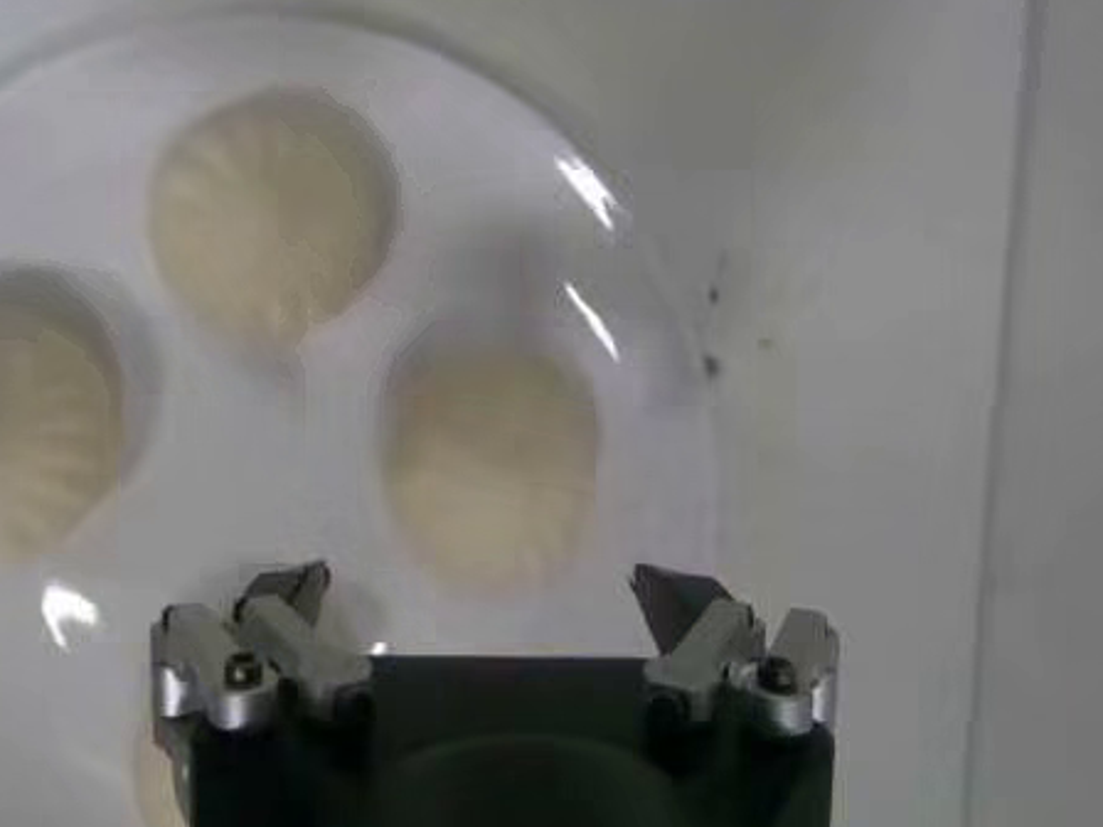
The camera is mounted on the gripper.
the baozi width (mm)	83
